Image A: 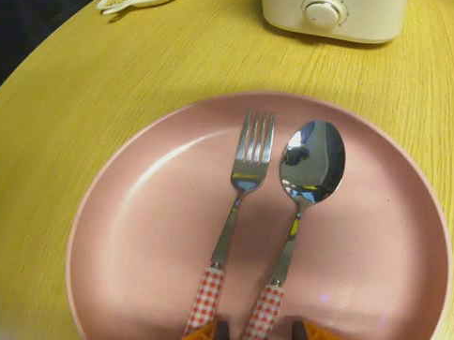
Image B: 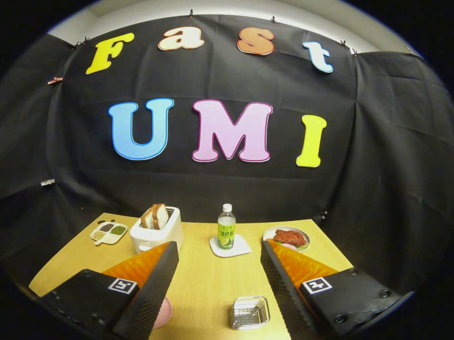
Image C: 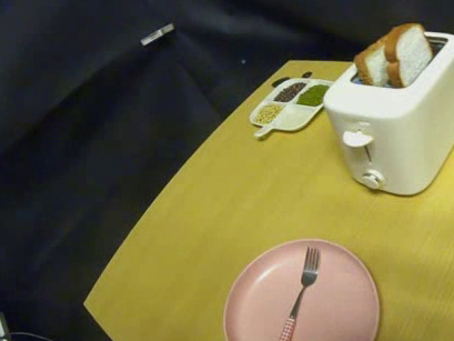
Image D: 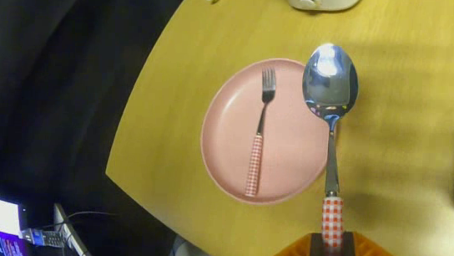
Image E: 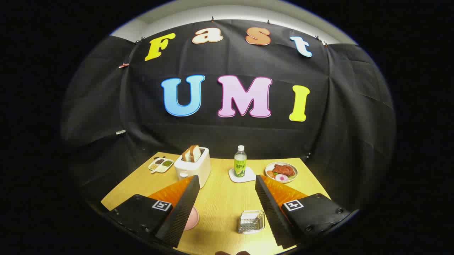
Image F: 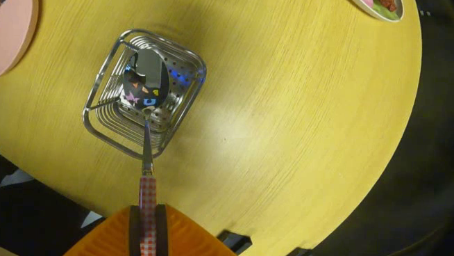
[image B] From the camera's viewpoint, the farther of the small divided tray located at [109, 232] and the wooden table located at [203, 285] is the small divided tray.
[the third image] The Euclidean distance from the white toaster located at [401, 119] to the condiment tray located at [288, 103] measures 16 inches.
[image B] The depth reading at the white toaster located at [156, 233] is 17 inches.
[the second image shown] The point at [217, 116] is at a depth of 30 inches.
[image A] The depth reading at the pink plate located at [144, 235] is 7 inches.
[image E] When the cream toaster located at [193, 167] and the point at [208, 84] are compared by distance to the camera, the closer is the cream toaster located at [193, 167].
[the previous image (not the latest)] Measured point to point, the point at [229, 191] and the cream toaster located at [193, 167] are 9 inches apart.
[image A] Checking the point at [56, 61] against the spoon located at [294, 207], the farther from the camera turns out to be the point at [56, 61].
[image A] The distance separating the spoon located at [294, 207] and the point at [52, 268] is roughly 7 inches.
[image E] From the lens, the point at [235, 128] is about 33 inches away.
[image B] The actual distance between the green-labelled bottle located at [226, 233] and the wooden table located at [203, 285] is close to 9 inches.
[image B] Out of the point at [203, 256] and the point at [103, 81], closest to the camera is the point at [203, 256].
